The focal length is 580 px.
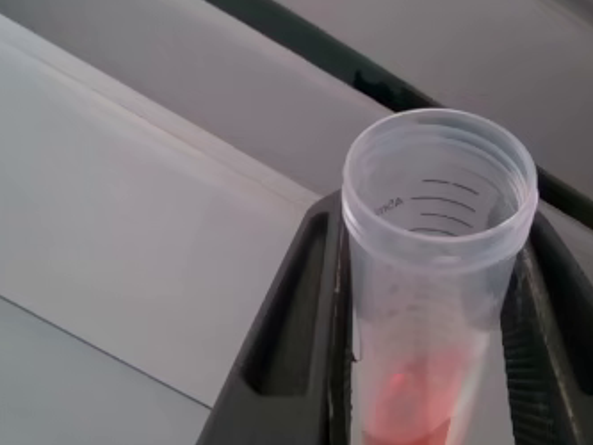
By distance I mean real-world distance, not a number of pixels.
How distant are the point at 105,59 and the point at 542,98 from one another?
1.02 meters

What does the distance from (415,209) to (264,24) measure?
54.99 inches

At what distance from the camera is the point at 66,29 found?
1064 millimetres

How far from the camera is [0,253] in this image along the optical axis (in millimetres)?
966

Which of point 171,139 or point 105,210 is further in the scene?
point 105,210

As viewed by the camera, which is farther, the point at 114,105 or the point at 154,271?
the point at 154,271

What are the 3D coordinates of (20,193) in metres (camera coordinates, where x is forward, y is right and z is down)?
(0.891, -0.398, -0.042)

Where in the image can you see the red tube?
(428, 303)

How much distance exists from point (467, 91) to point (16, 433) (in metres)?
1.18

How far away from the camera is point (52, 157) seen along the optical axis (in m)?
0.84

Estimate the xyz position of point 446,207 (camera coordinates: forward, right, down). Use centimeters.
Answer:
(12.2, 3.3, -0.3)

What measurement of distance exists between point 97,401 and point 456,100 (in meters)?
1.03

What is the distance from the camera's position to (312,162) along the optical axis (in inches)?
40.93

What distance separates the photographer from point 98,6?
3.385 ft

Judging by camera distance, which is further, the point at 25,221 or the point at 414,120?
the point at 25,221

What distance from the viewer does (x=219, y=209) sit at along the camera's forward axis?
0.81m

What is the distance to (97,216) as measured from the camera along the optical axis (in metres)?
0.87

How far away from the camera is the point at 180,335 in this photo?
0.94 meters
